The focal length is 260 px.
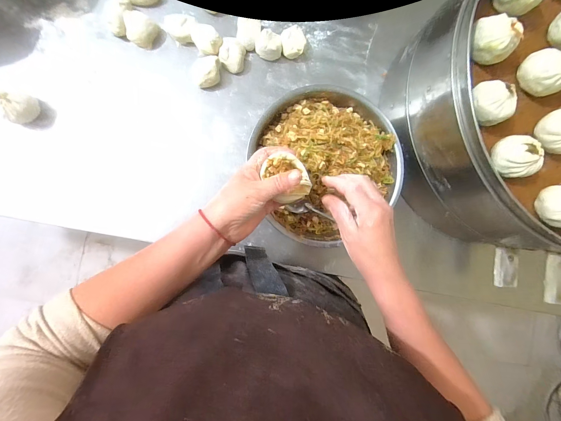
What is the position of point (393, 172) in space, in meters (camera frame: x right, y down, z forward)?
(0.199, -0.066, 0.462)

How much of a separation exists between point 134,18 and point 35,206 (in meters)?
0.353

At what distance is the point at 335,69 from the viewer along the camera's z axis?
0.519 metres

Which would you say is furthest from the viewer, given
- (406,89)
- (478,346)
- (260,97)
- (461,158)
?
(478,346)

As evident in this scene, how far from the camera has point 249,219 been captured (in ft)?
1.019

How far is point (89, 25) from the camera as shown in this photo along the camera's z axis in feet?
1.485

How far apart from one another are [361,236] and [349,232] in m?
0.015

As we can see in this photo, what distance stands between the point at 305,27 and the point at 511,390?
2090mm

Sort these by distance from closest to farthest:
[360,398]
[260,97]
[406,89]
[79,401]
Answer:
1. [79,401]
2. [360,398]
3. [406,89]
4. [260,97]

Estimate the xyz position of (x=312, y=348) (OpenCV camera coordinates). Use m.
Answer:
(0.024, 0.103, 0.197)

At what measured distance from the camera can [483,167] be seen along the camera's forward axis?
13.75 inches

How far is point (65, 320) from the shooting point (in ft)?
0.816

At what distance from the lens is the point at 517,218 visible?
0.362m

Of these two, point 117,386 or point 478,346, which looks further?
point 478,346

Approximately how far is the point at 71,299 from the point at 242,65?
441mm

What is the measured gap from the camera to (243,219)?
0.985 feet

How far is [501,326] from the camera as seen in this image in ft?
4.821

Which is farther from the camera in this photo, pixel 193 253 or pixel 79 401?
pixel 193 253

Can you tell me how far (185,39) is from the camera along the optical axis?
47.1 cm

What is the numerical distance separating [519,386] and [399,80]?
192.8cm

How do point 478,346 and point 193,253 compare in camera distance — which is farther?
point 478,346

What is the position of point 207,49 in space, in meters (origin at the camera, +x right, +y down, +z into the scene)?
(-0.129, -0.285, 0.467)

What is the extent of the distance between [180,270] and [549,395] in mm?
2201
